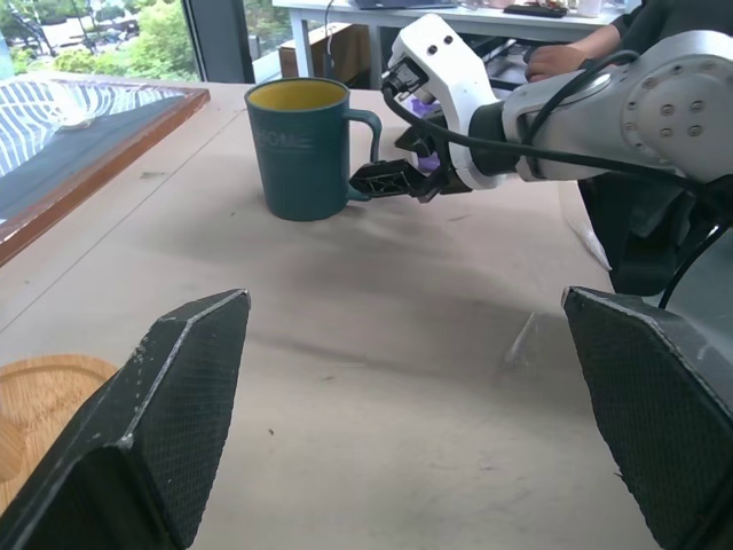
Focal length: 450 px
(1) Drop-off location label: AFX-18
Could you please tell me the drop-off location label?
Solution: AFX-18
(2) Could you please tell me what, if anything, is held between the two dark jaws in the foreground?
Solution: Nothing is held between the two dark jaws; they are open and empty.
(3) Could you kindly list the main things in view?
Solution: Mug, robot arm, gripper jaws, round wooden board, table, person, window
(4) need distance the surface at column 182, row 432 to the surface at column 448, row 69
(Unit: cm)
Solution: 26.8
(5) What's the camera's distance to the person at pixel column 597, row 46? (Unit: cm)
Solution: 85.3
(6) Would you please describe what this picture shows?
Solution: A white robot arm reaches its black gripper to the handle of a teal mug on a table, seen from between the open dark jaws of another gripper.
